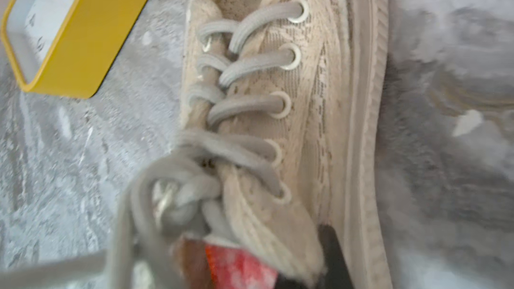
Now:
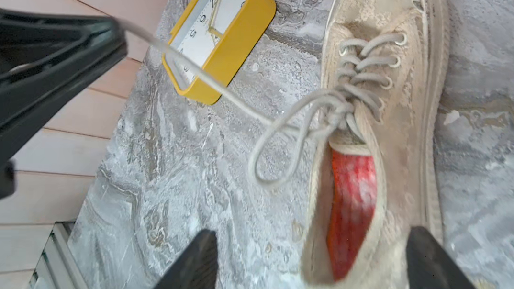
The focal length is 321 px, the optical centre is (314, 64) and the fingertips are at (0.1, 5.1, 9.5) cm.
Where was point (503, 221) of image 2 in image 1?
out of view
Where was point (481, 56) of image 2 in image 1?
out of view
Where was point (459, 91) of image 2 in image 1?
[481, 75]
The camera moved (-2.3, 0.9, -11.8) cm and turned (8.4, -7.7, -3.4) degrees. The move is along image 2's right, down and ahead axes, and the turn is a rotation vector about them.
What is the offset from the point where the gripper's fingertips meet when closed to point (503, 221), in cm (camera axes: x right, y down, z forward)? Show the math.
Same point in image 1: out of view, so can't triangulate
Depth by eye ≈ 19.9 cm
Right of the camera ≈ 11.8 cm
Down from the camera ≈ 9.1 cm
Offset = (right, down, depth) − fingertips = (11.8, 9.1, 19.9) − (0.1, 5.1, 9.5) = (11.7, 4.0, 10.4) cm
Between the fingers? no
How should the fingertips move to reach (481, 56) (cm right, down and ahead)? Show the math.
Same point in image 1: out of view, so can't triangulate
Depth by eye ≈ 23.7 cm
Right of the camera = (x − centre x) × depth / focal length = (481 − 314) × 23.7 / 321 = 12.3 cm
Down from the camera = (y − centre y) × depth / focal length = (56 − 64) × 23.7 / 321 = -0.6 cm
Offset = (right, down, depth) − fingertips = (12.3, -0.6, 23.7) − (0.1, 5.1, 9.5) = (12.2, -5.7, 14.2) cm
Between the fingers? no
